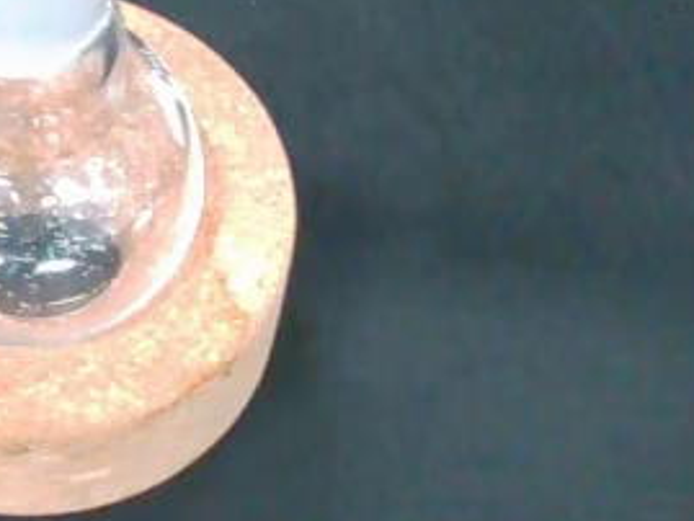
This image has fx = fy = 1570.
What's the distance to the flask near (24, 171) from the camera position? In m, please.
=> It's about 0.210 metres away.
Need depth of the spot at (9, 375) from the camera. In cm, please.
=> I'd estimate 21.3 centimetres.
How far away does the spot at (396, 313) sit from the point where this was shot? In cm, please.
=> It's 26.2 centimetres away.
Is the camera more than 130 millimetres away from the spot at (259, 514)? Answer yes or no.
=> yes
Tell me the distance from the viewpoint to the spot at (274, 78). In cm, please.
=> Looks like 28.4 centimetres.
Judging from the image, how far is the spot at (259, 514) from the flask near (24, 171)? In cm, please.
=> I get 6.5 centimetres.
